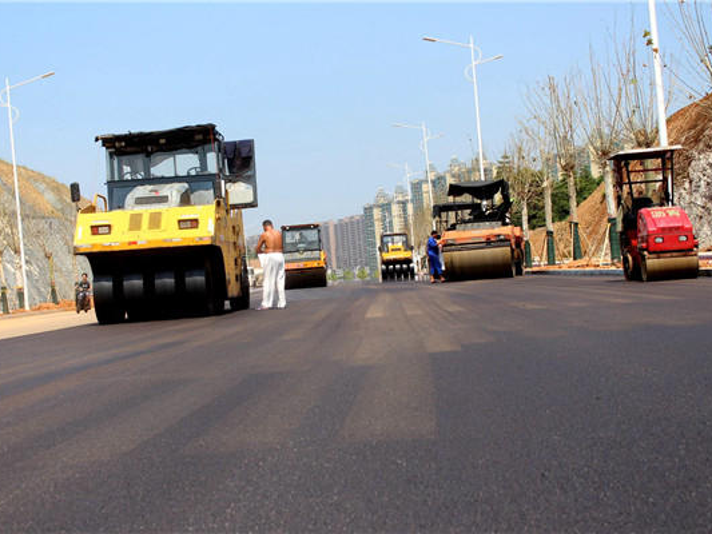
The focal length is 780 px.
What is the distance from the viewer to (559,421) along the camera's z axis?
13.3 ft

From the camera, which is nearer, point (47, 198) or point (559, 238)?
point (559, 238)

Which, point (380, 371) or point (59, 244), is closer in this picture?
point (380, 371)

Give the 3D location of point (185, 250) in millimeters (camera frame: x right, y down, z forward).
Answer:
(-3120, -305, 14127)

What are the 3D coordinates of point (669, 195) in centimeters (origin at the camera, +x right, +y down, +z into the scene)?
(666, -152, 1653)

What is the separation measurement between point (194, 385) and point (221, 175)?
9750 mm

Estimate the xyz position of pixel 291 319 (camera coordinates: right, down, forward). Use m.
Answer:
(-1.04, 0.86, 12.59)

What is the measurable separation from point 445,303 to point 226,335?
4697 mm

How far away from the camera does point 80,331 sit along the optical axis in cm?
1401

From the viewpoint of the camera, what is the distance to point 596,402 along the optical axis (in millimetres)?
4466

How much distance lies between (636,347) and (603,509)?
3.99 m

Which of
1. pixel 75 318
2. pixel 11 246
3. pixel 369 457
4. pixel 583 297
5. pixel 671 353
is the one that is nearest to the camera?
pixel 369 457

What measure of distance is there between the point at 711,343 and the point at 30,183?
66229 millimetres

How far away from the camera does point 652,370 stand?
538 centimetres

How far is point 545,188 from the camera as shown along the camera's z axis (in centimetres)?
3411

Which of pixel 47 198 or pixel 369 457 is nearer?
pixel 369 457

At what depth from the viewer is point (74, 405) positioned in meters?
5.54

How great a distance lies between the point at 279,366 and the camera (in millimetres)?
6775

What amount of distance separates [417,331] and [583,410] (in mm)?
4752

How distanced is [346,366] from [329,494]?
3.43 metres

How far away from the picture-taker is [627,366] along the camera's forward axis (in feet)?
18.4

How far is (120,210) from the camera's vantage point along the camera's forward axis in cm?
1444

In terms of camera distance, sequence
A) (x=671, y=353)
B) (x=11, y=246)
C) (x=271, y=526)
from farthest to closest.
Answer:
(x=11, y=246)
(x=671, y=353)
(x=271, y=526)
